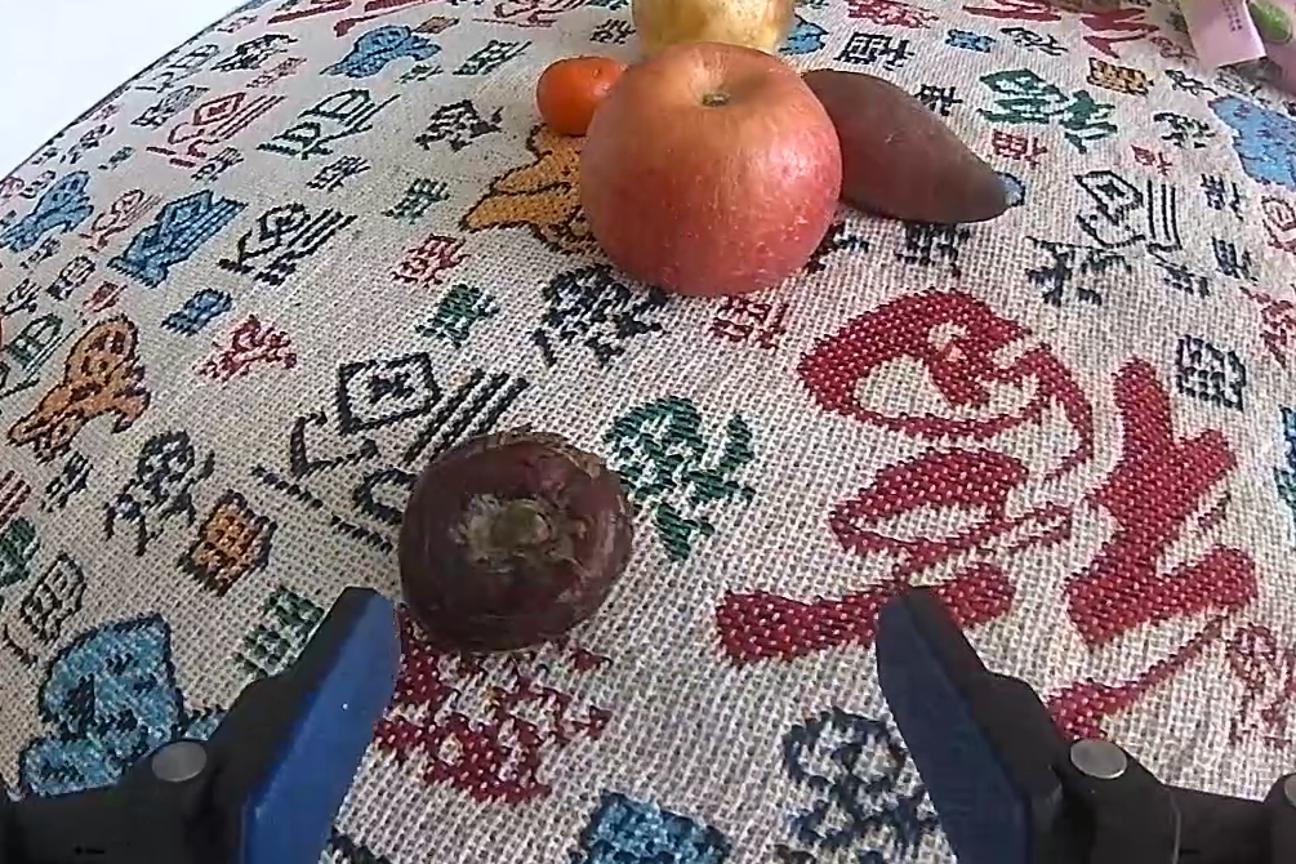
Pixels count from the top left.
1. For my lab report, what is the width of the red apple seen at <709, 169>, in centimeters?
6.5
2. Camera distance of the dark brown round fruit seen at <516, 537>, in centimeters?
13.6
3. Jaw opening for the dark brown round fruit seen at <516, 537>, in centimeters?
4.2
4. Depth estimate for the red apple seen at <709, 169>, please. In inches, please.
6.9
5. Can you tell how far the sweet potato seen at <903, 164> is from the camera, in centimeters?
20.4
